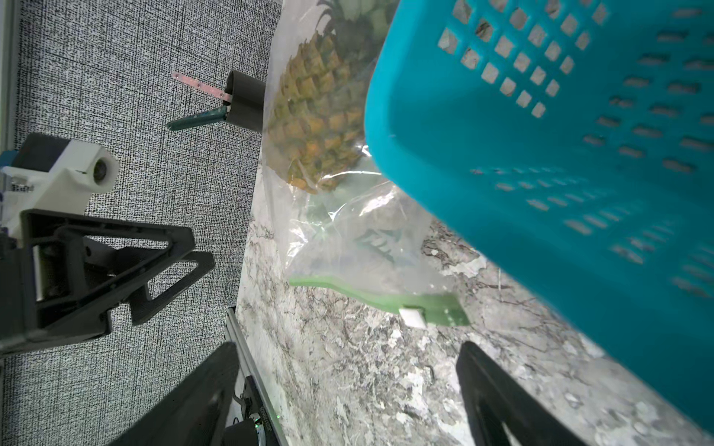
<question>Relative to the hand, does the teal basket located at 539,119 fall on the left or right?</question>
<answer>right</answer>
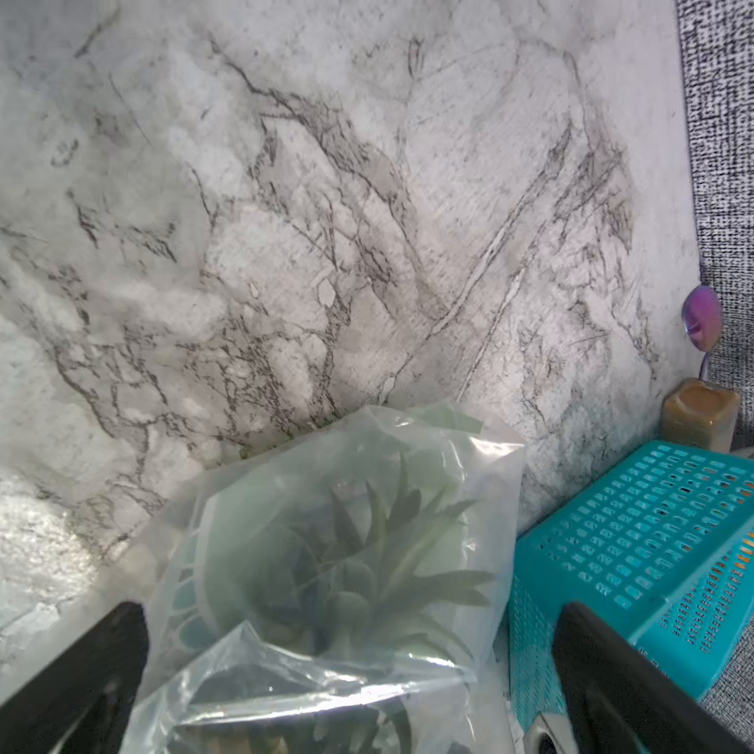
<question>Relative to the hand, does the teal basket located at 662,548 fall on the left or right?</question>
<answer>right</answer>
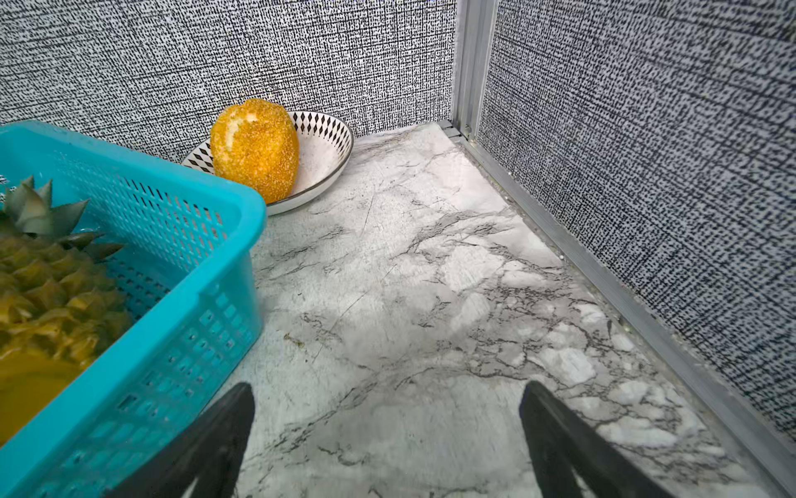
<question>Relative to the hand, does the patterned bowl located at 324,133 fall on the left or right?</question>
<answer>left</answer>
